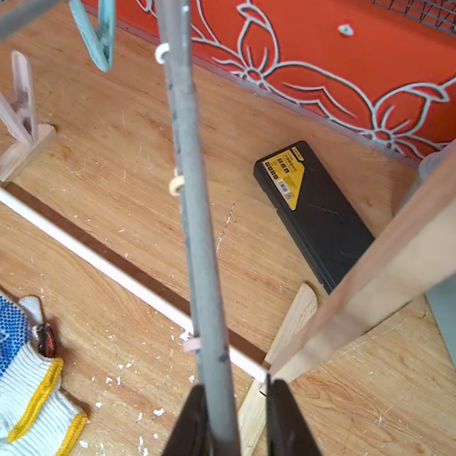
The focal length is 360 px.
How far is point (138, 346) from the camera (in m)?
0.408
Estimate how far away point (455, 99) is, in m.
0.474
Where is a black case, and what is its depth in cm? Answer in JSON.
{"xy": [331, 236], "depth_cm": 45.9}
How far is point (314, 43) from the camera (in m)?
0.514
